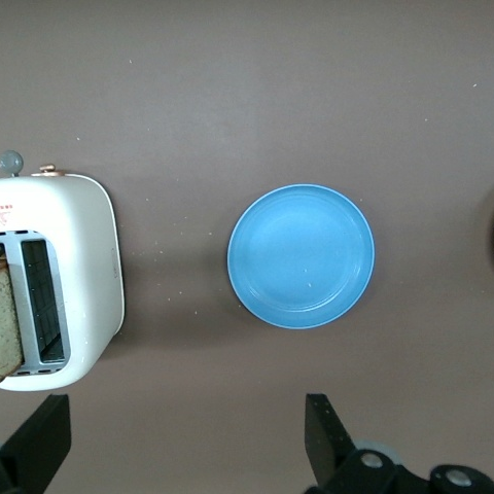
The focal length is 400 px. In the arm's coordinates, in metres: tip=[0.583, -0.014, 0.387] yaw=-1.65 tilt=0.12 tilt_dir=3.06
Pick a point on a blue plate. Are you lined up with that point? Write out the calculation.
Blue plate: pixel (301, 254)
Going straight down, the gripper lands at: (206, 239)
Offset right in the picture ≈ 0.130 m
Offset up in the picture ≈ -0.024 m
Picture right, in the arm's axes = (cos(yaw), sin(yaw)) = (cos(-1.65), sin(-1.65)) = (-0.079, -0.997)
Picture up, in the arm's axes = (-sin(yaw), cos(yaw)) = (0.997, -0.079)
Move = offset right × picture right + offset up × picture up = 0.130 × (-0.079, -0.997) + (-0.024) × (0.997, -0.079) = (-0.034, -0.128) m
Goal = tip + move = (0.583, -0.014) + (-0.034, -0.128) = (0.549, -0.142) m
Distance to move = √((-0.034)² + (-0.128)²) = 0.132 m
Lined up (within 0.02 m)? 0.132 ≥ 0.02, so no
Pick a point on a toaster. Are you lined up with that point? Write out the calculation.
Toaster: pixel (47, 220)
Going straight down, the gripper lands at: (206, 239)
Offset right in the picture ≈ -0.150 m
Offset up in the picture ≈ 0.049 m
Picture right, in the arm's axes = (cos(yaw), sin(yaw)) = (cos(-1.65), sin(-1.65)) = (-0.079, -0.997)
Picture up, in the arm's axes = (-sin(yaw), cos(yaw)) = (0.997, -0.079)
Move = offset right × picture right + offset up × picture up = -0.150 × (-0.079, -0.997) + 0.049 × (0.997, -0.079) = (0.061, 0.146) m
Goal = tip + move = (0.583, -0.014) + (0.061, 0.146) = (0.644, 0.132) m
Distance to move = √(0.061² + 0.146²) = 0.158 m
Lined up (within 0.02 m)? 0.158 ≥ 0.02, so no
